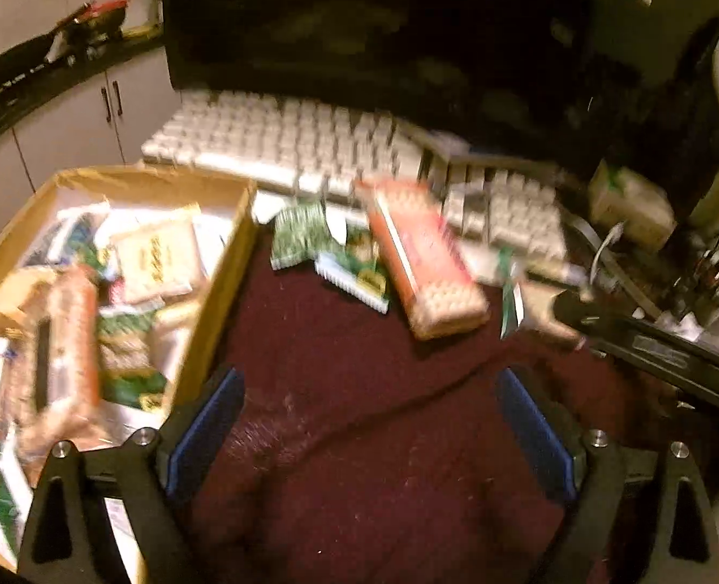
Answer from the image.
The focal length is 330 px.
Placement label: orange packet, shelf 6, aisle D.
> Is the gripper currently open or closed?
It is open.
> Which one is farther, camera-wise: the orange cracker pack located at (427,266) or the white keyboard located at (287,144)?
The white keyboard.
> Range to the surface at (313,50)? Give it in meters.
0.270 m.
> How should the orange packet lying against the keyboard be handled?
Gently, to avoid crushing its contents.
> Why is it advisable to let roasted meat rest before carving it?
Resting allows the juices to redistribute, so that less moisture is lost when the meat is cut.
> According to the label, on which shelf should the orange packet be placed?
Shelf 6.
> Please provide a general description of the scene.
Several small packaged items lie on a dark reddish cloth in front of a white keyboard and a dark screen. An open box on the left holds more packets, and part of a kitchen counter with white cupboards is visible behind it.
